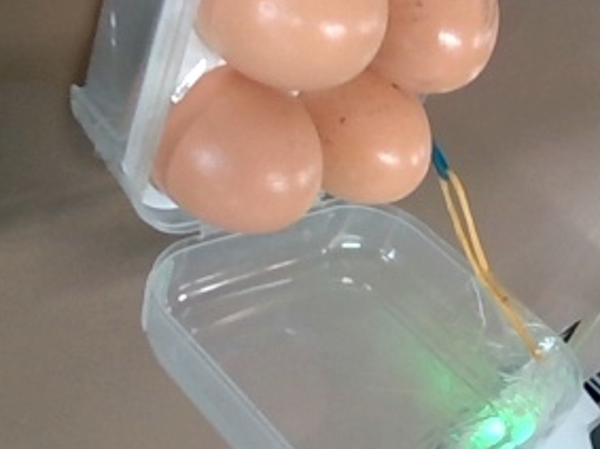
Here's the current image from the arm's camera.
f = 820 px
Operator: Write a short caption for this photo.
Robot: Brown eggs sit by an open clear plastic container with a green glow in one corner.
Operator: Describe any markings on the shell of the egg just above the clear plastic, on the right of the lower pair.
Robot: It has a few small dark specks on its shell.
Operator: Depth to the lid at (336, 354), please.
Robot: 9.7 inches
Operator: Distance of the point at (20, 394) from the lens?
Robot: 11.9 inches
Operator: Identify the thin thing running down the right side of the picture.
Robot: It is a pair of thin yellow-orange strands, like wires, with a blue part at the top.
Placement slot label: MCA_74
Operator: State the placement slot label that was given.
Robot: The placement slot label is MCA_74.
